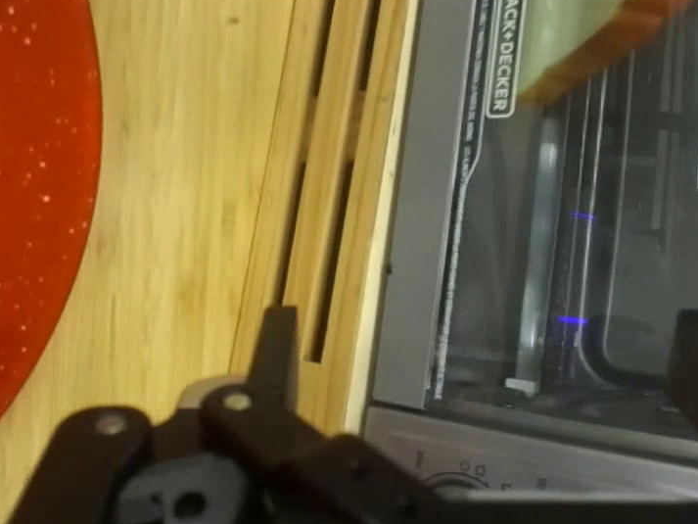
The spot at x=537, y=477 vs the spot at x=432, y=100, which is nearer the lens?
spot at x=537, y=477

Distance of the spot at x=5, y=200 from the lens (cm)? Number only.
20.7

please estimate depth for the spot at x=246, y=150
[cm] Number only.
31.0

How far apart, point to point, are the spot at x=185, y=262 and the spot at x=5, y=200 (cm)? Number only.
8.8

What is the direct line distance between the spot at x=432, y=100 and the spot at x=246, y=150 (cm)? Number only.
8.3

dist the spot at x=375, y=367 to the spot at x=537, y=477 (cm)? Number only.
7.2

Find the distance between the spot at x=185, y=262 and the camera. [cm] Number only.
28.7

Does the spot at x=375, y=367 fall at a range of less than 40 centimetres from the camera?
yes

